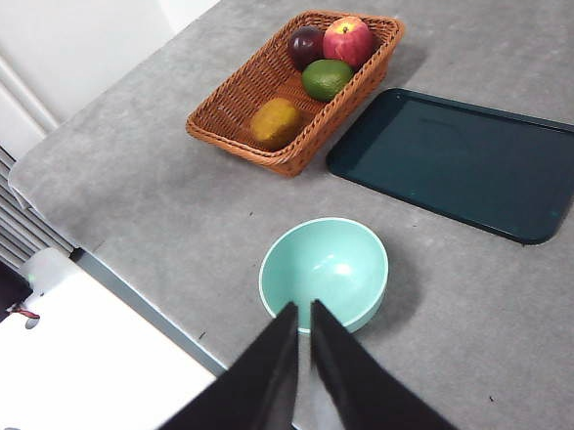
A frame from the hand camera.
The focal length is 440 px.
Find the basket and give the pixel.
(241, 94)
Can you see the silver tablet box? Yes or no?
No
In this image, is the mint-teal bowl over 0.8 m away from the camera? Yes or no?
No
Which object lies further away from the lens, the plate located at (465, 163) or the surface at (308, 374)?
The plate located at (465, 163)
